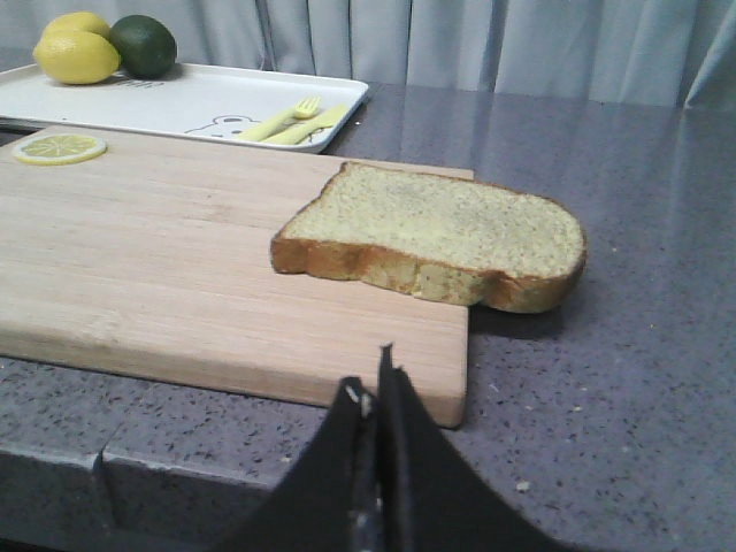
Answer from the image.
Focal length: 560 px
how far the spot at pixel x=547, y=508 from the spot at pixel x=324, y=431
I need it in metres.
Looks like 0.124 meters.

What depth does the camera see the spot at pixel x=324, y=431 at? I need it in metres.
Estimated at 0.089 meters.

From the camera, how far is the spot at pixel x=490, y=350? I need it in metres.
It's roughly 0.253 meters from the lens.

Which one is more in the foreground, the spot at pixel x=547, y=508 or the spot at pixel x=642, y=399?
The spot at pixel x=547, y=508.

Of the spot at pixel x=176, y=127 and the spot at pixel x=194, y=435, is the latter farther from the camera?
no

